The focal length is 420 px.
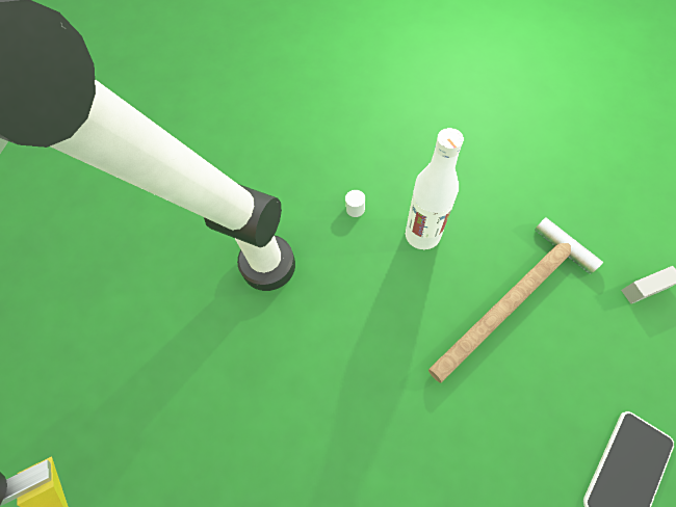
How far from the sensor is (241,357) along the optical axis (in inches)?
24.50

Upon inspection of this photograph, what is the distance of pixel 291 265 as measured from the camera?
0.654m

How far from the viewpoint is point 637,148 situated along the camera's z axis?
29.98 inches

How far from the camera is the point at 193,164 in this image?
37.2 centimetres

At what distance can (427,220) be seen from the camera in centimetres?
60.8

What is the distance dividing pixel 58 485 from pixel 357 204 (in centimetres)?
51.7

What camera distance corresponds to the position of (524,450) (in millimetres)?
546

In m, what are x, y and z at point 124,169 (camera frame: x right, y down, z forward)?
(-0.154, -0.060, 0.309)

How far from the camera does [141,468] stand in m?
0.561

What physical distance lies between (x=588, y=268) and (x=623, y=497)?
1.046 feet

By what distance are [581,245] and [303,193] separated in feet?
1.538

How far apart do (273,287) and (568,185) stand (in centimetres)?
54.3

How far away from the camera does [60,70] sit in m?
0.221

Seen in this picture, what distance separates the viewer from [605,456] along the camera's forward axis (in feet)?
1.742

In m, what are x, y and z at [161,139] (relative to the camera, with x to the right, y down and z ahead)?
(-0.134, -0.086, 0.327)

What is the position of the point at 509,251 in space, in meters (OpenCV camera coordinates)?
(0.282, -0.002, 0.680)

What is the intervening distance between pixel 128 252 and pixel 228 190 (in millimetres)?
368

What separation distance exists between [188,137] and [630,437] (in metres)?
0.872
